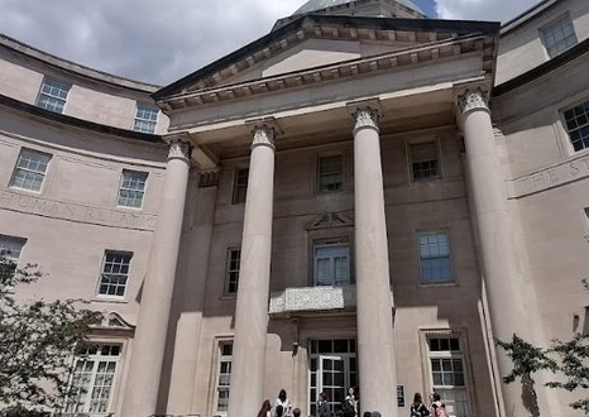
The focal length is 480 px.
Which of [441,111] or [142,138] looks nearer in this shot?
[441,111]

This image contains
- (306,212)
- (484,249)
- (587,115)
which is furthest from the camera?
(306,212)

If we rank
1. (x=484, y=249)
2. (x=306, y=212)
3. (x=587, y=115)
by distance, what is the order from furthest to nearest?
(x=306, y=212)
(x=587, y=115)
(x=484, y=249)

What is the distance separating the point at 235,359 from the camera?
1593 cm

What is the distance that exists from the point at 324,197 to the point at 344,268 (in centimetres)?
330

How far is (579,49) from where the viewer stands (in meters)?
17.7

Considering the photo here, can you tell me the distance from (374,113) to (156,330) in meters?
11.1

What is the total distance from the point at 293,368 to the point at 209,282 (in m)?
5.38

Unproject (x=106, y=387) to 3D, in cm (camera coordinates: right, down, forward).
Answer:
(-772, 733, 2054)

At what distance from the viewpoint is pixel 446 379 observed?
1724 centimetres

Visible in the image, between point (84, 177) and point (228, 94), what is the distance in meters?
8.73

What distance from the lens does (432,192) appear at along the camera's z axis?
19874 millimetres

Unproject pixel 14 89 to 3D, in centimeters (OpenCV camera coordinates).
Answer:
(-1400, -601, 2416)

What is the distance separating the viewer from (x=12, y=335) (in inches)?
548

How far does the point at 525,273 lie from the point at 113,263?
17.4m

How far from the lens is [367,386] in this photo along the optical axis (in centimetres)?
1406

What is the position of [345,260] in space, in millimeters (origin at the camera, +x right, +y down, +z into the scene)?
(2128, 2139, 20092)

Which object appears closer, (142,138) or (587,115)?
(587,115)

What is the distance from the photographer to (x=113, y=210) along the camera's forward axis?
76.8ft

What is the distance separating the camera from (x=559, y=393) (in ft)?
50.5

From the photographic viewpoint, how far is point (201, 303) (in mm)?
20881

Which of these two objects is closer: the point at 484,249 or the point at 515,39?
the point at 484,249

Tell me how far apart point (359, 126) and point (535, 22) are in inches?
406
